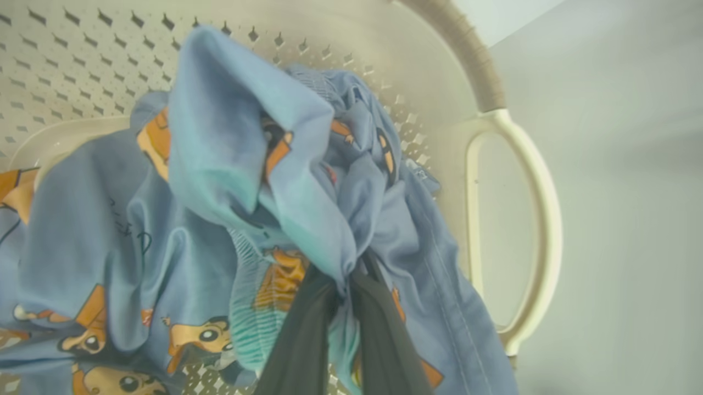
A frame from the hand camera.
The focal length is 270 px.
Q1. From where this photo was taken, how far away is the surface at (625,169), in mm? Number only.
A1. 377

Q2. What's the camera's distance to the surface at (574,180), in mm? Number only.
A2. 337

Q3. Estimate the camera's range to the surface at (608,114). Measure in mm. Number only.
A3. 372

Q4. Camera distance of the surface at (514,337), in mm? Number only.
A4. 128

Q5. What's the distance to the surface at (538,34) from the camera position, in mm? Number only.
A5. 335

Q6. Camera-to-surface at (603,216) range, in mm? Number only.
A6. 353

